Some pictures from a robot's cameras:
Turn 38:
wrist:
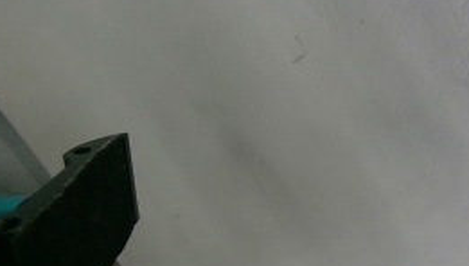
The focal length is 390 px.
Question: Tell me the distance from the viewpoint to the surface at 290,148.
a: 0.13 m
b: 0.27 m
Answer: a

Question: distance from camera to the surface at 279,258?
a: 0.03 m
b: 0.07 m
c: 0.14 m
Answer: c

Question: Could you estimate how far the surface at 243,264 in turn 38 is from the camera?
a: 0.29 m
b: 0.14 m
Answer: b

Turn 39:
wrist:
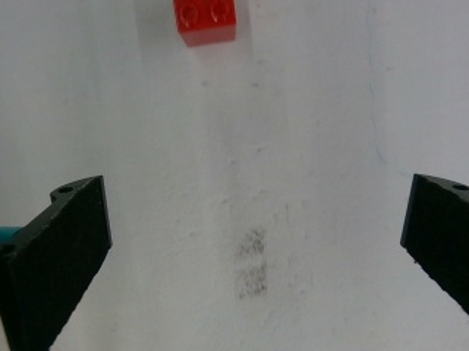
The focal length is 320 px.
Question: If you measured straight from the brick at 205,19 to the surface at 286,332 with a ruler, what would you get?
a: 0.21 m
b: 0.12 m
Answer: a

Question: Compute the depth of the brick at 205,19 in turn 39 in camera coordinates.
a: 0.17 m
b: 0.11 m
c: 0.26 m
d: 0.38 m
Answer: a

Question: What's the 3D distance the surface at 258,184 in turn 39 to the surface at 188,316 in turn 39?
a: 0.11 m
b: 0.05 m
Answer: a

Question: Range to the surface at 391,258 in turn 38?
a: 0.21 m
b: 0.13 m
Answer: b

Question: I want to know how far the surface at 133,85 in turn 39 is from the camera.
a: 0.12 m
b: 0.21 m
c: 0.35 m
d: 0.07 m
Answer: b

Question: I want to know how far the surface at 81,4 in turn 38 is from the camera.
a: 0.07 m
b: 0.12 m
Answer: b

